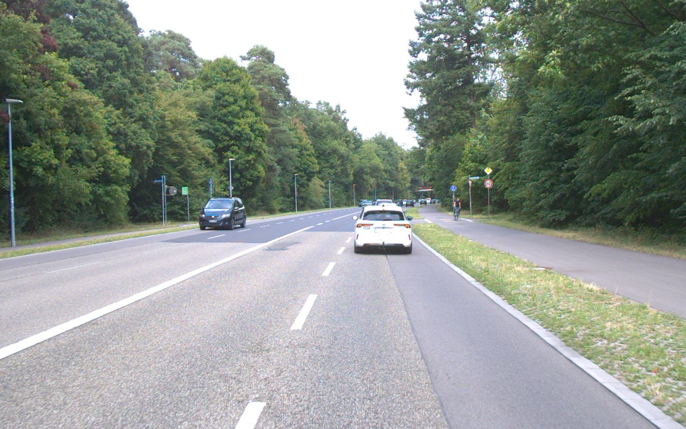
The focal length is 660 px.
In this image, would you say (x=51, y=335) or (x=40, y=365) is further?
(x=51, y=335)

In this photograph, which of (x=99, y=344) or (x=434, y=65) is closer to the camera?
(x=99, y=344)

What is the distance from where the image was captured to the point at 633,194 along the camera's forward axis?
76.9 feet

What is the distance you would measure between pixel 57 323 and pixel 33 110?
2193cm

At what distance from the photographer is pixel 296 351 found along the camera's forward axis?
6955 mm

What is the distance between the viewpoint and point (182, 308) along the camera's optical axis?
31.2ft

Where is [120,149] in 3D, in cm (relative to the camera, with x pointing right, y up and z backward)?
(-1379, 386, -4102)

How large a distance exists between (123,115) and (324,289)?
1387 inches

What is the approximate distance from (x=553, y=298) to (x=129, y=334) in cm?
625

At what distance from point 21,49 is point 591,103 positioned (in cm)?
2636

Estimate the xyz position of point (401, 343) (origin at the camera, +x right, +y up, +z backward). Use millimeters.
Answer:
(634, -1341, -7218)

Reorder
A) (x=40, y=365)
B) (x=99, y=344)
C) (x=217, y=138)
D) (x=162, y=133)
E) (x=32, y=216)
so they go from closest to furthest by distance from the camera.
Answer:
(x=40, y=365)
(x=99, y=344)
(x=32, y=216)
(x=162, y=133)
(x=217, y=138)

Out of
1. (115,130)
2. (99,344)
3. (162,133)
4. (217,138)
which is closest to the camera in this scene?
(99,344)

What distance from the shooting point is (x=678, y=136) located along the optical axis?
2096 cm

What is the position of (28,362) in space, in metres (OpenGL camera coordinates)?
(-2.96, -1.33, -6.30)

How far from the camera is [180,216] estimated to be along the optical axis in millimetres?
56555

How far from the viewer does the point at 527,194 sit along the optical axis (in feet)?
117

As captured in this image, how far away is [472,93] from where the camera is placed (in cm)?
6889

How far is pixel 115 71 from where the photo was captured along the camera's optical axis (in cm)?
4438

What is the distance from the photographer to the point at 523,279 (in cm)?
1278

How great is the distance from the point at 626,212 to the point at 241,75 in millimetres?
51823

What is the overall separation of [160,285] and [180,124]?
45604mm
